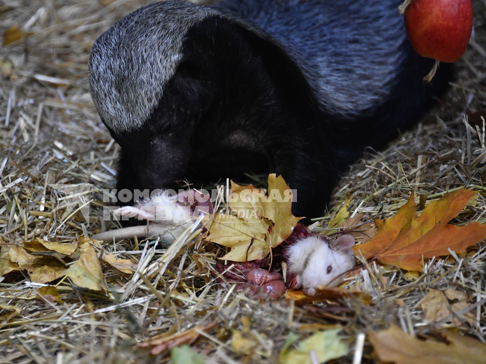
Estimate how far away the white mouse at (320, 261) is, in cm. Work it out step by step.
Edge pixels: (286, 261), (355, 261)
Physical span ≈ 30.8 cm
Span in pixels = 355 - 286 = 69 px
Focal length ≈ 540 px
Depth = focal length · physical span / span in pixels = 540 · 30.8 / 69 = 241.0 cm
